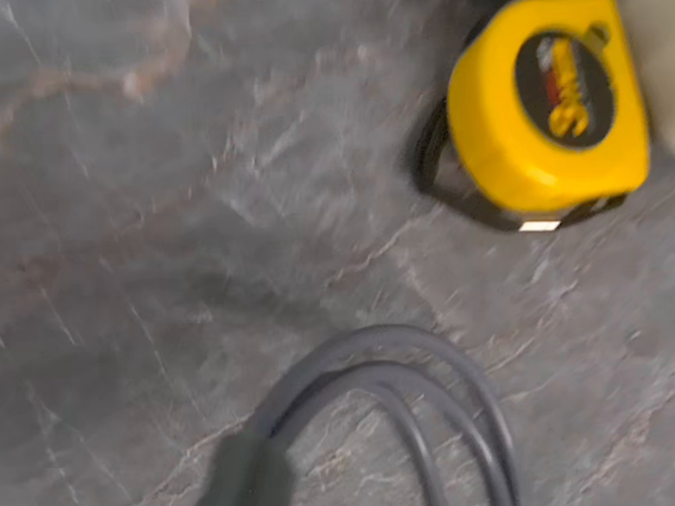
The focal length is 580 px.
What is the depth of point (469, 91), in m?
0.166
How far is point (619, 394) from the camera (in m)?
0.188
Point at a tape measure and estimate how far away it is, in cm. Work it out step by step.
Location: (537, 115)
Edges: (431, 118), (643, 106)
Span in the image = √((643 - 431)² + (118 - 106)²) = 212 px
Physical span ≈ 6.1 cm
Depth = focal length · physical span / span in the image = 580 · 6.1 / 212 = 16.7 cm
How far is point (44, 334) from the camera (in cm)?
15.9
